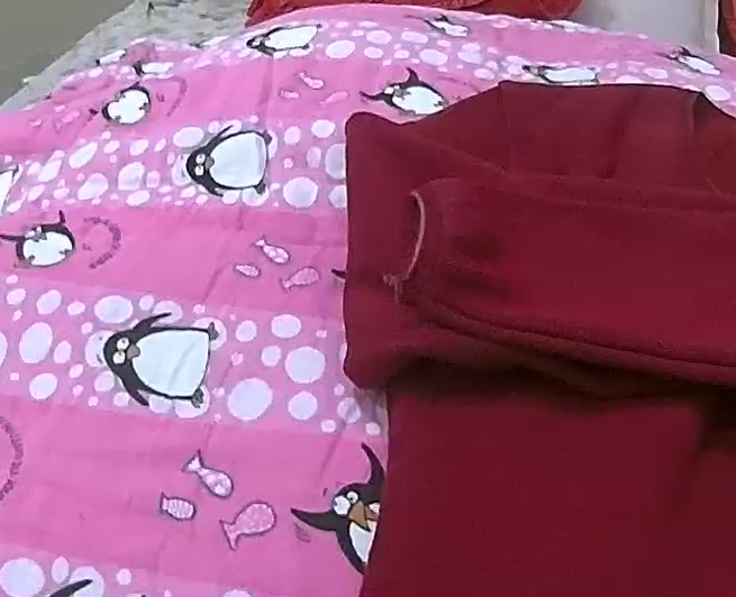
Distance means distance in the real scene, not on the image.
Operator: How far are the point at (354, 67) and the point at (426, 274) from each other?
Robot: 0.227 meters
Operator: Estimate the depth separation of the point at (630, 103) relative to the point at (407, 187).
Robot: 0.057 meters
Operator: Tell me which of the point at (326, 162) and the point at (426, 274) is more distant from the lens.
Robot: the point at (326, 162)
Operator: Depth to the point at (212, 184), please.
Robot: 0.385 meters
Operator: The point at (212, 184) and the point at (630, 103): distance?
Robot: 0.237 meters
